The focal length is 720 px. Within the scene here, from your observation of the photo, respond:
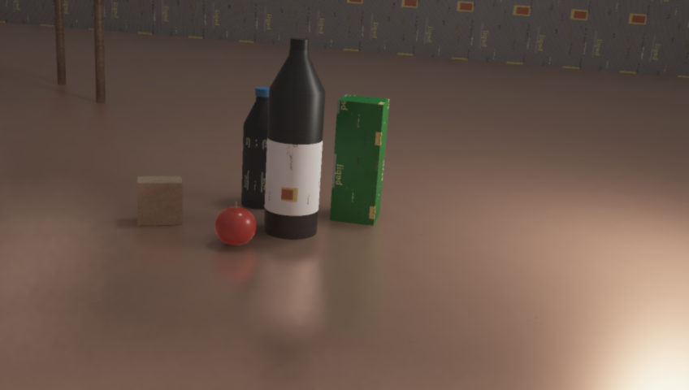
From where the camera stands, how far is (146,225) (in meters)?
1.164

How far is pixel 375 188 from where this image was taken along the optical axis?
48.13 inches

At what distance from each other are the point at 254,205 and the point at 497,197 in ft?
1.674

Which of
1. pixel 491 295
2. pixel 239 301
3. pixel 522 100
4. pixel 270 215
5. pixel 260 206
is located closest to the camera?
pixel 239 301

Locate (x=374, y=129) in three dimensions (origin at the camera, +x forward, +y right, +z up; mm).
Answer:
(1196, 51, 109)

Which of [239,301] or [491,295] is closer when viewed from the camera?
[239,301]

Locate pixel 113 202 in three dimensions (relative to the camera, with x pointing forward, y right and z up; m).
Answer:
(1.268, -0.407, -0.014)

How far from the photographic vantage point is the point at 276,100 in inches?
43.19

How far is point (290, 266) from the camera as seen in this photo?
1.042 meters

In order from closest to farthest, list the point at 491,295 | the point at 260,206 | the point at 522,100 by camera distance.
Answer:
the point at 491,295
the point at 260,206
the point at 522,100

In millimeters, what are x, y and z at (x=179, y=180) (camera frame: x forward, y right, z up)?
(1168, -268, 23)

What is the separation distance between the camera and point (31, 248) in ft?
3.413

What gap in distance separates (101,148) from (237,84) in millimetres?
1185

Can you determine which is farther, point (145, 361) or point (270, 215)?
point (270, 215)

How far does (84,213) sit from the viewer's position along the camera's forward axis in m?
1.203

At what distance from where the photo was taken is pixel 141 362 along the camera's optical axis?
0.757 meters

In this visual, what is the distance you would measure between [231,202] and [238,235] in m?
0.245

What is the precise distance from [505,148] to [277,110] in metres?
1.008

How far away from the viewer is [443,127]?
2.192 meters

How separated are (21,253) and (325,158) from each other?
813 millimetres

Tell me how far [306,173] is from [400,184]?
0.429m

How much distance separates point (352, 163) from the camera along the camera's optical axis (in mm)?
1220

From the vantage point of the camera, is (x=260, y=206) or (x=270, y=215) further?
(x=260, y=206)
